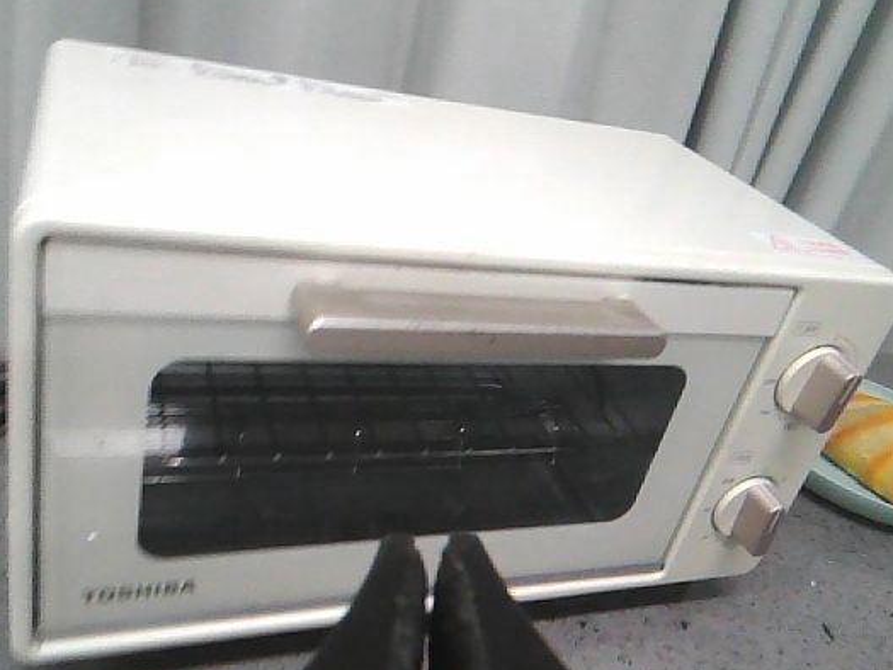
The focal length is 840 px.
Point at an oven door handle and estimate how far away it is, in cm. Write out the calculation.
Position in the image: (475, 318)
Edges: (476, 363), (479, 295)
Span in pixels = √((479 − 476)² + (363 − 295)²) = 68 px
Actual span ≈ 2.4 cm
Depth = focal length × actual span / span in pixels = 840 × 2.4 / 68 = 29.6 cm
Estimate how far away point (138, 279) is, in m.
0.257
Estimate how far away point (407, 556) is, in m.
0.103
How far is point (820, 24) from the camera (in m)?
0.655
